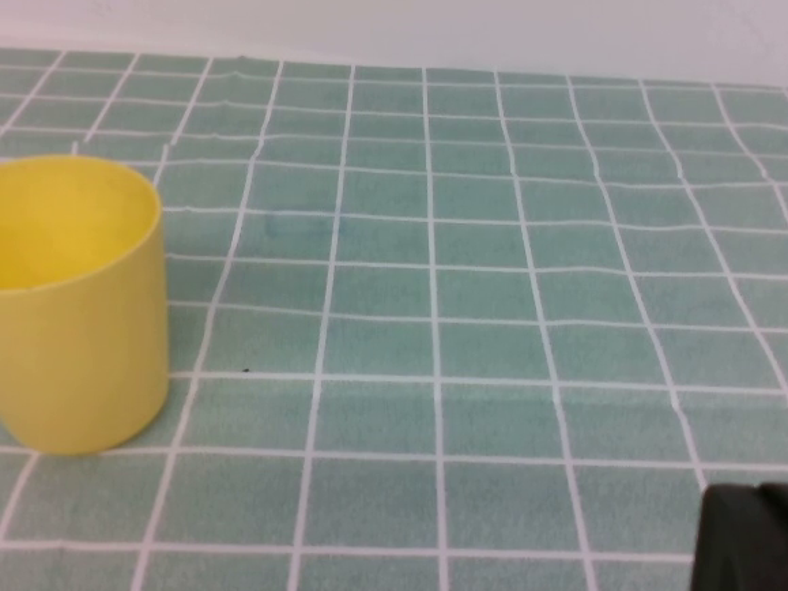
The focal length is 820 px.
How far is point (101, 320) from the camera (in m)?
0.26
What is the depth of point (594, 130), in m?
0.53
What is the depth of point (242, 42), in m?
0.57
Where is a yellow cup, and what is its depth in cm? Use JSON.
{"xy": [78, 305], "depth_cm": 24.7}
